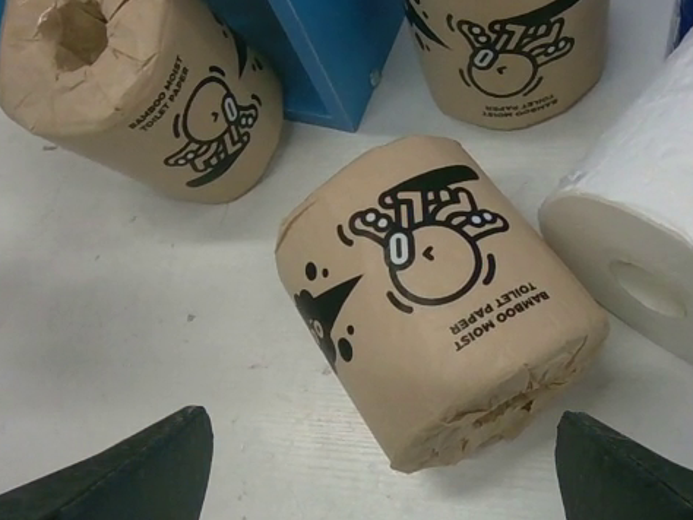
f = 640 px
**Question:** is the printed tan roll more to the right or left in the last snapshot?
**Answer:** right

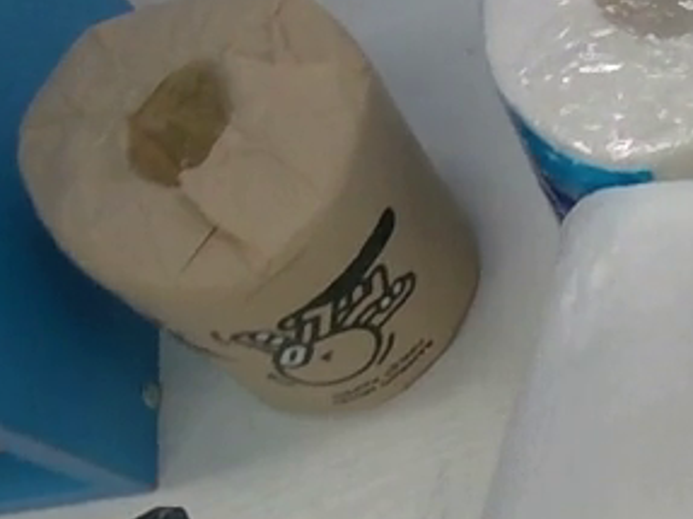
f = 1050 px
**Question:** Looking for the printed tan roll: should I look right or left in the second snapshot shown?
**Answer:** left

